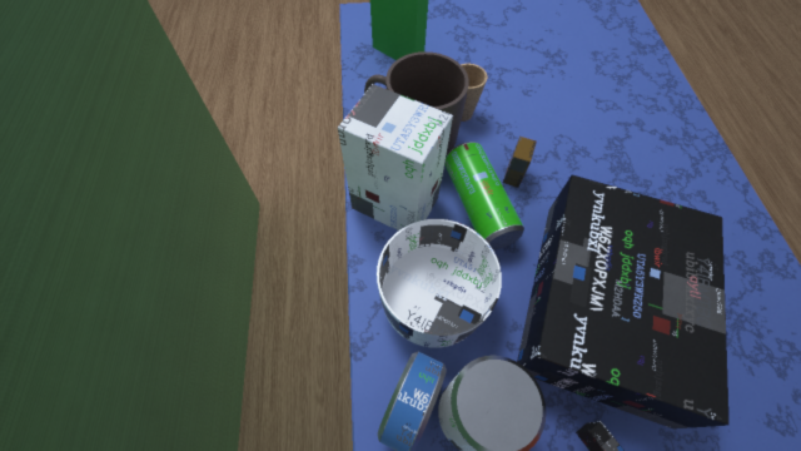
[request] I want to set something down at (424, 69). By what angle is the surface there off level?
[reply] ~90 deg.
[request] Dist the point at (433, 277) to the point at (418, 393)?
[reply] ~6.2 inches.
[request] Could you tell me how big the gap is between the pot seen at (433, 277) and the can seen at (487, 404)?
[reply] ~1.2 inches.
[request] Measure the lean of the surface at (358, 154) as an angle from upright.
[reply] ~0 deg.
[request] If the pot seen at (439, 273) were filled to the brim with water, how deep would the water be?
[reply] ~2.4 inches.
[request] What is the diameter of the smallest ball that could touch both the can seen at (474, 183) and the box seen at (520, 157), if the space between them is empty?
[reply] ~0.7 inches.
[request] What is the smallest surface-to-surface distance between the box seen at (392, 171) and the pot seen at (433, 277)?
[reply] ~0.5 inches.
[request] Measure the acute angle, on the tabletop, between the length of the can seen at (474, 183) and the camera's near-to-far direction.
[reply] ~19 deg.
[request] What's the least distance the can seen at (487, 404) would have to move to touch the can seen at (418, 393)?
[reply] ~0.3 inches.
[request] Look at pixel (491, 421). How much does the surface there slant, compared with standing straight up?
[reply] ~90 deg.
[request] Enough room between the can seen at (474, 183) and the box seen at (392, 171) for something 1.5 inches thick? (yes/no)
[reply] No.
